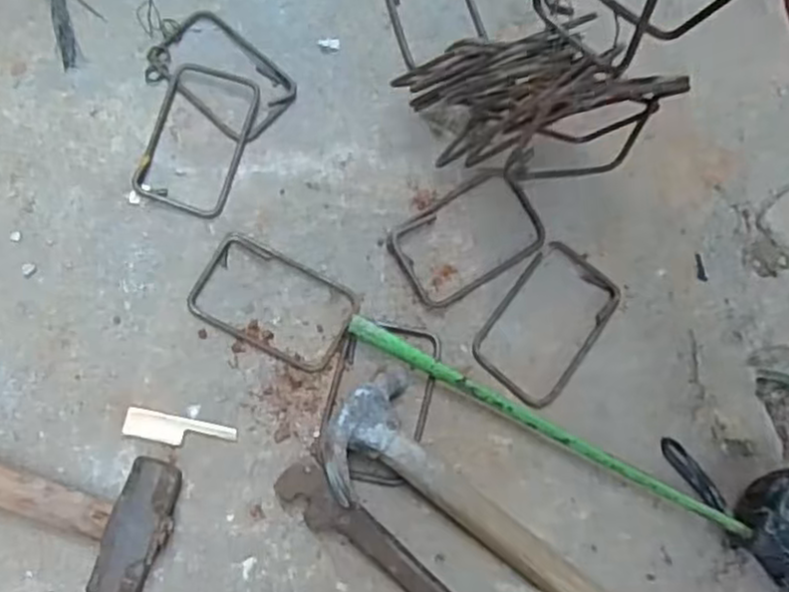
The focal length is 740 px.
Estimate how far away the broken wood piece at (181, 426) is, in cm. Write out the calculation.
Edge pixels: (124, 416), (236, 440)
Real size ~ 8.2 cm
Apparent size = sqrt((236 - 124)**2 + (440 - 416)**2) = 115 px
Distance from the camera = focal length * real size / apparent size = 740 * 8.2 / 115 = 52.8 cm
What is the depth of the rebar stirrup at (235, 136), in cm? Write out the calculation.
Edge pixels: (230, 72), (179, 211)
Real size ~ 11.7 cm
Apparent size = sqrt((230 - 179)**2 + (211 - 72)**2) = 148 px
Distance from the camera = focal length * real size / apparent size = 740 * 11.7 / 148 = 58.5 cm
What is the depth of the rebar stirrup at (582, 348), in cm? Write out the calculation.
Edge pixels: (592, 264), (502, 386)
Real size ~ 11.4 cm
Apparent size = sqrt((592 - 502)**2 + (386 - 264)**2) = 152 px
Distance from the camera = focal length * real size / apparent size = 740 * 11.4 / 152 = 55.5 cm
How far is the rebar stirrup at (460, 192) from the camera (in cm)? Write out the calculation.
Edge pixels: (403, 276), (529, 197)
Real size ~ 11.4 cm
Apparent size = sqrt((529 - 403)**2 + (276 - 197)**2) = 149 px
Distance from the camera = focal length * real size / apparent size = 740 * 11.4 / 149 = 56.6 cm
